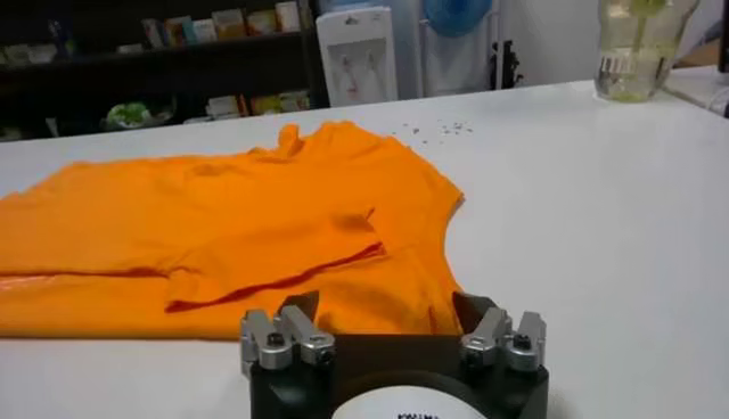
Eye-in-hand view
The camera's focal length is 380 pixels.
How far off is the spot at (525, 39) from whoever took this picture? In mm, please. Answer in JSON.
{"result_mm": 1771}
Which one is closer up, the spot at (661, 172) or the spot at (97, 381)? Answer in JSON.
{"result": "spot at (97, 381)"}
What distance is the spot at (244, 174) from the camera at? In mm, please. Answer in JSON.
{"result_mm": 444}
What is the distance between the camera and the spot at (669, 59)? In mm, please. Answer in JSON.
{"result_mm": 459}
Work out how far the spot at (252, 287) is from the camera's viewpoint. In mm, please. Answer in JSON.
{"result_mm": 264}
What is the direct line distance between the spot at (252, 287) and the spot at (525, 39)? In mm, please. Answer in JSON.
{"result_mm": 1938}
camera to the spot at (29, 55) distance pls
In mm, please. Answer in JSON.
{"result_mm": 1848}
